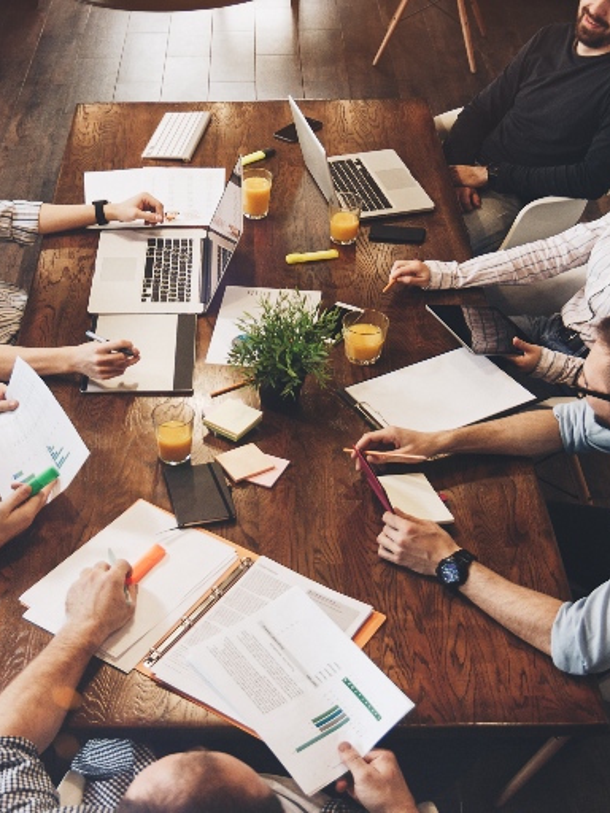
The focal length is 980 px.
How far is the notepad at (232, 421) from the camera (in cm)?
203.1
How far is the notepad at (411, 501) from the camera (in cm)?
188.4
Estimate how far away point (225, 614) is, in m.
1.705
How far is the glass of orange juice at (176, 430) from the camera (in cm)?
194.3
